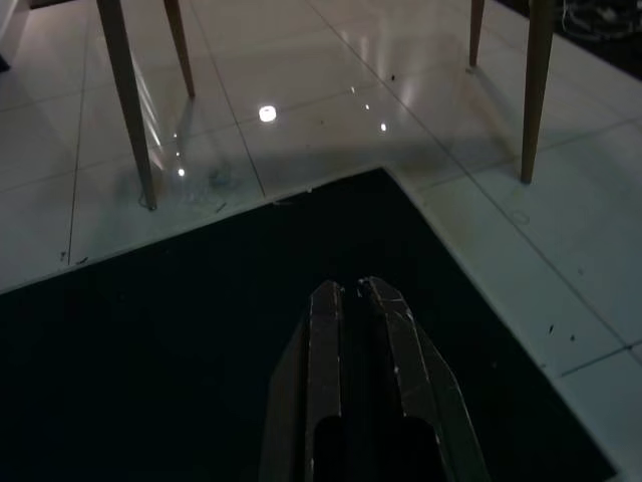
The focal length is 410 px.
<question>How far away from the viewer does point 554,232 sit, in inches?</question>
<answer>Depth: 38.3 in.</answer>
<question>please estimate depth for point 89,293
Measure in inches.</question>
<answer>I'd estimate 37.9 in.</answer>
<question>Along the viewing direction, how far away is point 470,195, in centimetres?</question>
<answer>It's about 106.1 cm away.</answer>
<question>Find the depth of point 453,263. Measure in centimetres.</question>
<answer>93.8 cm from the camera.</answer>
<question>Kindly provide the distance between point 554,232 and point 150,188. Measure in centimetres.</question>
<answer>Roughly 101.9 cm.</answer>
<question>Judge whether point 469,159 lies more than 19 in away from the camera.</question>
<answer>yes</answer>
